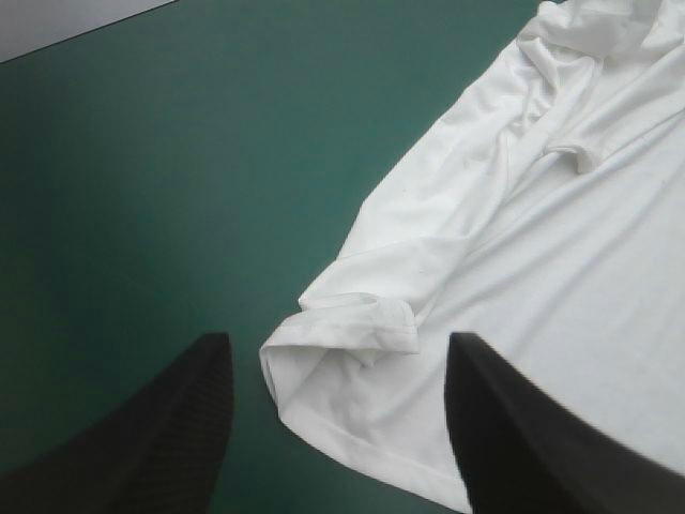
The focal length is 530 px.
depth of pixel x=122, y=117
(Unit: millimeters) It's 497 mm away.
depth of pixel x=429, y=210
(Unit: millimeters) It's 480 mm away.
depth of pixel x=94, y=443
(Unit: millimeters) It's 74 mm away.
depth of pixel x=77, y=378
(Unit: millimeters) It's 408 mm away.
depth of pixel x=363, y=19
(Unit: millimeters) It's 560 mm away.
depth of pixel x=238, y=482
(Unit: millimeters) It's 388 mm away.
